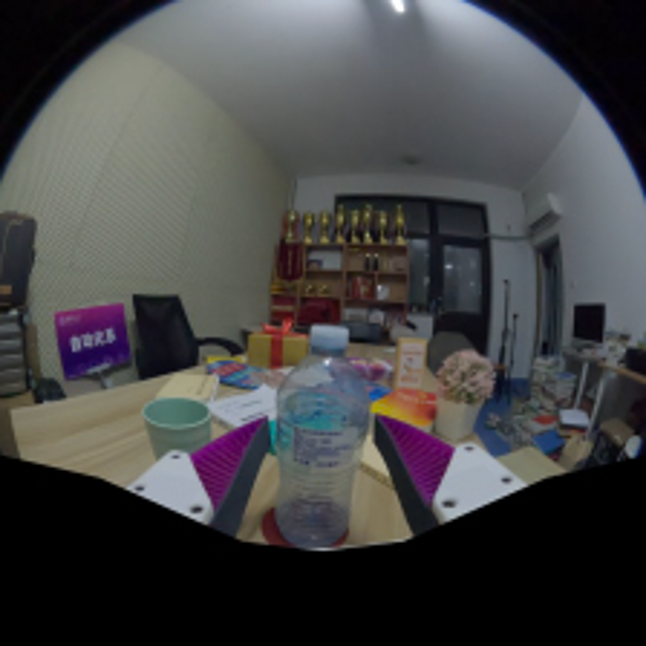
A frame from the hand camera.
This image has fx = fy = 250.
[request] Distance of the surface at (370,315) from the lens?
[reply] 3.15 m
[request] How far away does the surface at (246,330) sit from the point where this was shot?
[reply] 2.89 m
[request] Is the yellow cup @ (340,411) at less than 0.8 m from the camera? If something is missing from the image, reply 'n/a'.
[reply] n/a
[request] depth of the dark office chair @ (162,330)
If something is missing from the image, reply 'n/a'.
[reply] 1.42 m
